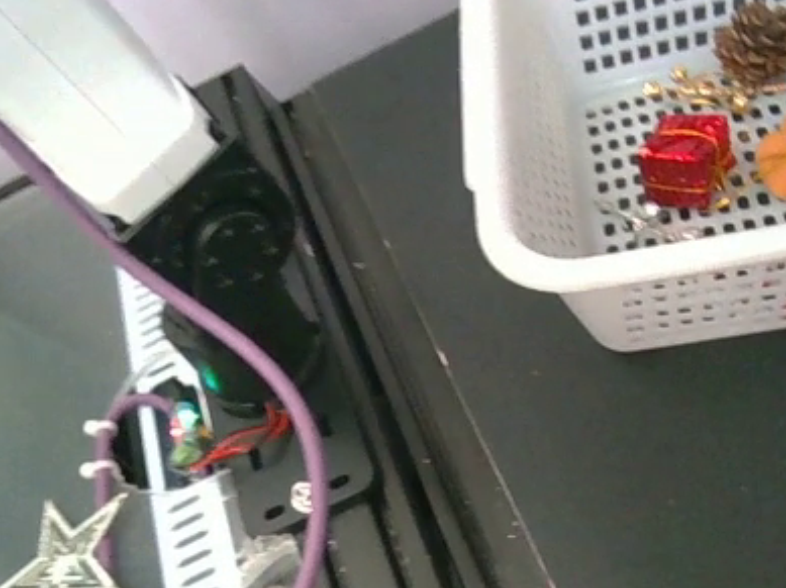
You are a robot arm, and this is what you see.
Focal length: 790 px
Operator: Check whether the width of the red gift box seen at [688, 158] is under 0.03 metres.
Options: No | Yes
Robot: No
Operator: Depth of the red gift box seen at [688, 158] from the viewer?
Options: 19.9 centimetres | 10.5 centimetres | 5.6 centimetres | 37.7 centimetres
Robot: 37.7 centimetres
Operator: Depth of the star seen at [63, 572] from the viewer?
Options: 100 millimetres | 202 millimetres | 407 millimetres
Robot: 407 millimetres
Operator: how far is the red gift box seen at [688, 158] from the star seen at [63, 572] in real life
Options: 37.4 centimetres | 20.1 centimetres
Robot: 37.4 centimetres
